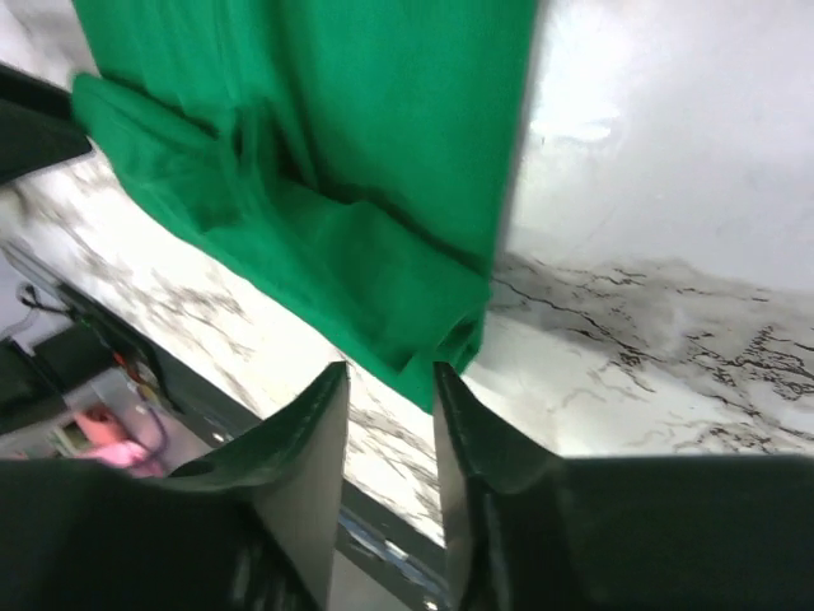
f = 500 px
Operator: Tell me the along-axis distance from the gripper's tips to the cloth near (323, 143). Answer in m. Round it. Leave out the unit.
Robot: 0.07
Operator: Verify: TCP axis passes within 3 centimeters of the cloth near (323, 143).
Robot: no
